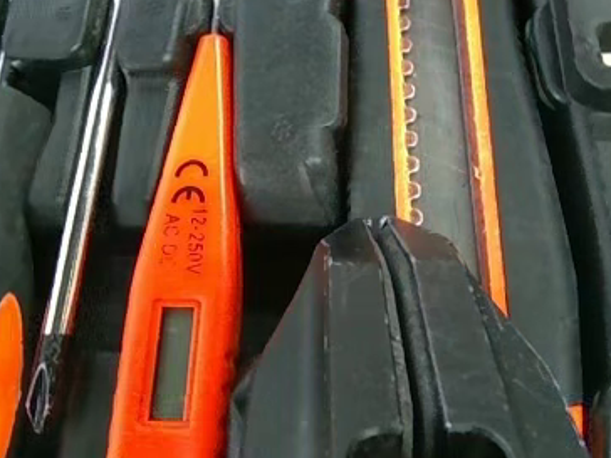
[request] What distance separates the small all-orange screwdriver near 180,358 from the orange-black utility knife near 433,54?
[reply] 66 mm
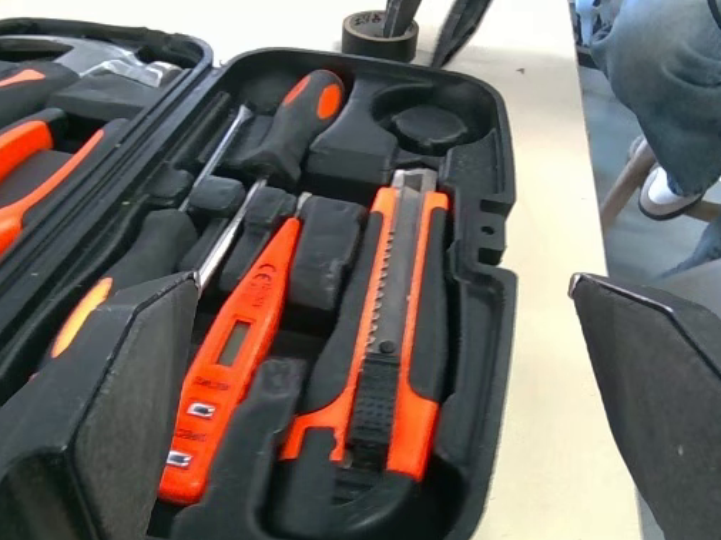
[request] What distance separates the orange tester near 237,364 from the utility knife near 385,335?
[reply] 45 mm
